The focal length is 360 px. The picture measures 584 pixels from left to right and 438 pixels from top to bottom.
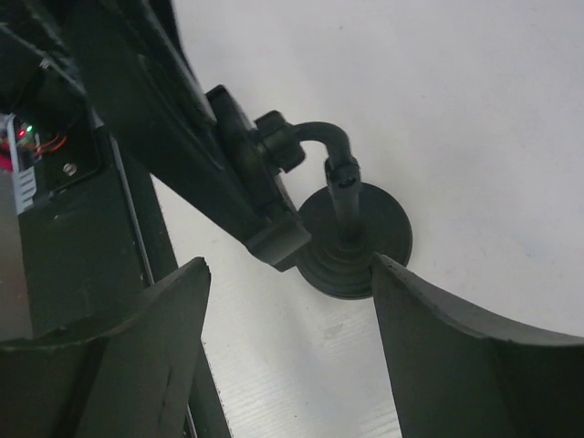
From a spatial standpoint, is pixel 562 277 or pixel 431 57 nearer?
pixel 562 277

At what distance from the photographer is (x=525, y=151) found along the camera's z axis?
33.4 centimetres

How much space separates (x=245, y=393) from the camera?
31.0cm

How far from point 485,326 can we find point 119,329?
8.0 cm

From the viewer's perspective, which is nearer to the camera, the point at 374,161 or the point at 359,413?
the point at 359,413

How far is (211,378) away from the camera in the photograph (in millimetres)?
320

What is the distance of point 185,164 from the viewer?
97 millimetres

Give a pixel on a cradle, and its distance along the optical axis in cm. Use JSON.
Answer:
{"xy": [274, 239], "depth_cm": 13.2}

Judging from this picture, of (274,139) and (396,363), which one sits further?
(274,139)

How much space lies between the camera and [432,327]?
84 mm

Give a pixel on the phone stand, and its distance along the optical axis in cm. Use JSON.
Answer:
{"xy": [354, 239], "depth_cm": 31.6}

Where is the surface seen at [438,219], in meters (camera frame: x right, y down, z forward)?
(0.135, -0.004, 0.329)

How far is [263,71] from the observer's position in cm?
41.9

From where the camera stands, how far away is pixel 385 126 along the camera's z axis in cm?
36.8

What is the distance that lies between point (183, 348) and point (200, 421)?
0.24m

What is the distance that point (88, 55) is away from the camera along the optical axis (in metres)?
0.09

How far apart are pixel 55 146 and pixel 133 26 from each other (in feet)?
1.37

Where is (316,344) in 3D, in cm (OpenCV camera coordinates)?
(2.0, 10.6, 31.3)

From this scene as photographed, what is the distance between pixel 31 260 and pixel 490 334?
1.492 ft
